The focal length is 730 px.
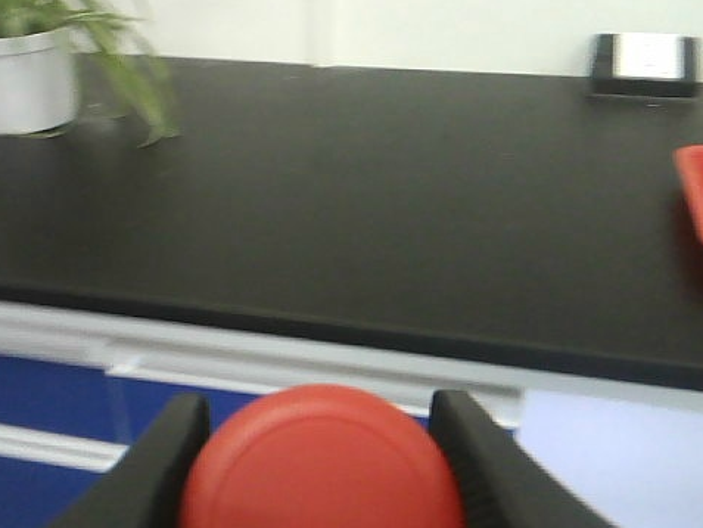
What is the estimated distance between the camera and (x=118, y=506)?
0.08 meters

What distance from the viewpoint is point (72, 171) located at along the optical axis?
0.89 meters

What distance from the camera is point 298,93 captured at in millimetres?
1142

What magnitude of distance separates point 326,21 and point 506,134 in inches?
17.24

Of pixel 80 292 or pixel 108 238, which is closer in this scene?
pixel 80 292

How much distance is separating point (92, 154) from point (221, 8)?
0.47 meters

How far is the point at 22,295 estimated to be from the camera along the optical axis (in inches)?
26.78

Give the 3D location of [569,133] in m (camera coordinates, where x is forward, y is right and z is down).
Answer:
(0.975, 0.287, -0.172)

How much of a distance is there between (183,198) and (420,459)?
758 mm

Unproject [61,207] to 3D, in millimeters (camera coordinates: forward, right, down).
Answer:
(809, -326, -64)

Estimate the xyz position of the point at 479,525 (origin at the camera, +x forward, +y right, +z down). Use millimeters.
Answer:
(93, 16, 33)

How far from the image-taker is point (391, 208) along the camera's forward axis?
2.617ft

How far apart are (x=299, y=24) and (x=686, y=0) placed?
60.5cm

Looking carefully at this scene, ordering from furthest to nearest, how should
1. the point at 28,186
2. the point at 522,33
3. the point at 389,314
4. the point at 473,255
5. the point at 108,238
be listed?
1. the point at 522,33
2. the point at 28,186
3. the point at 108,238
4. the point at 473,255
5. the point at 389,314

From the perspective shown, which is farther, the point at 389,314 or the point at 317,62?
the point at 317,62

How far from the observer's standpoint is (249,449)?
0.10 m

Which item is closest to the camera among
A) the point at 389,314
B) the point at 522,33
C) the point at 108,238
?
the point at 389,314

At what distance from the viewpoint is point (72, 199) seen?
82.3cm

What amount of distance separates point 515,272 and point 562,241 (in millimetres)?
69

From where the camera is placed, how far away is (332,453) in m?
0.10

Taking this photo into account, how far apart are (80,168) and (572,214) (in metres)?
0.58

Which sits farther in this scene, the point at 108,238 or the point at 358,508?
the point at 108,238

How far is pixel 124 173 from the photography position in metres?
0.88
